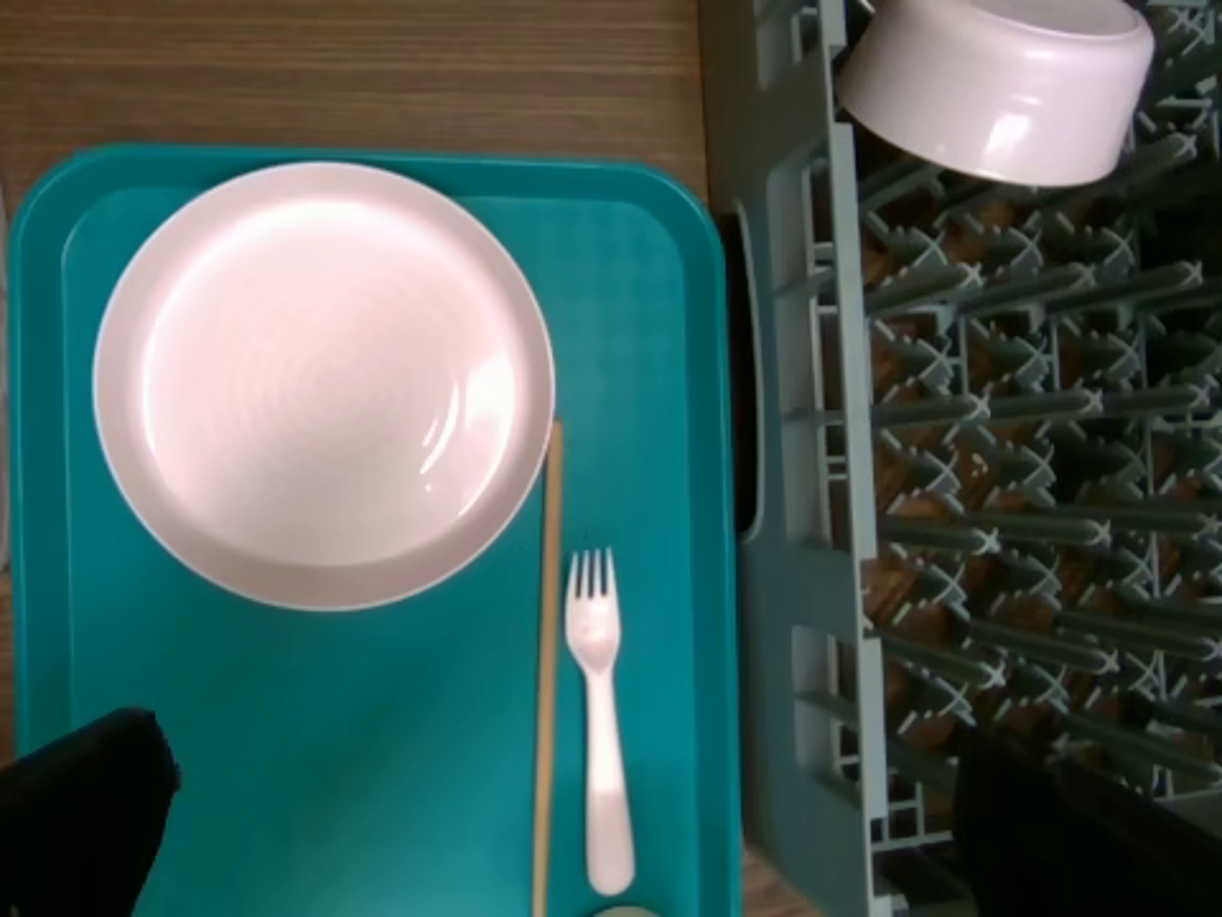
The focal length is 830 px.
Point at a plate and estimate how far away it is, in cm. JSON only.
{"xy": [327, 383], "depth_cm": 36.0}
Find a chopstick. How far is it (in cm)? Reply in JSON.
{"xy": [553, 449], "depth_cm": 37.5}
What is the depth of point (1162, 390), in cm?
40.6
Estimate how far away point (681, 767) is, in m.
0.390
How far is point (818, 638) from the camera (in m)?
0.338
